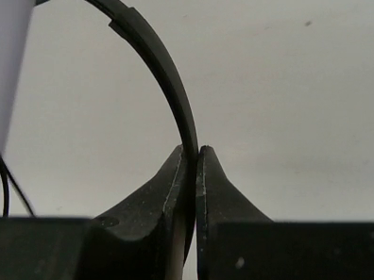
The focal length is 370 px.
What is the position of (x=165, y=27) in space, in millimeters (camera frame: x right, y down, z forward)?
(-35, -185, 596)

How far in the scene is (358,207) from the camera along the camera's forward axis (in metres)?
0.371

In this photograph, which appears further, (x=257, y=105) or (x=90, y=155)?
(x=90, y=155)

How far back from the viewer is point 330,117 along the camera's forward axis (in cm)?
40.2

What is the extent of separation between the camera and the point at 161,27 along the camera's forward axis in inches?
23.71

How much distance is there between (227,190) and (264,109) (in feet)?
1.226

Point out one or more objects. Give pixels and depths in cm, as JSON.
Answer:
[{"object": "headband", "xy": [149, 48], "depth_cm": 11.6}]

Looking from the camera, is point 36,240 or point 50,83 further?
point 50,83

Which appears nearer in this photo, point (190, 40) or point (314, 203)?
point (314, 203)

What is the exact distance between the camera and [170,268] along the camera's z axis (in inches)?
2.49

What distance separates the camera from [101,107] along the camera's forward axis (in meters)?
0.668

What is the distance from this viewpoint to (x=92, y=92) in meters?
0.692

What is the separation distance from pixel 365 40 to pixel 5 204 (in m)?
0.764

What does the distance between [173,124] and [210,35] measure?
143 millimetres

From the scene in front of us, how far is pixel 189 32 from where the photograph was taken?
1.837 ft

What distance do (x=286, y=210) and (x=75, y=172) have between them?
0.408 meters

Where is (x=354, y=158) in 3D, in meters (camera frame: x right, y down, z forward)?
(0.176, 0.020, 0.379)

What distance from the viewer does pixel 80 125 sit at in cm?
69.7
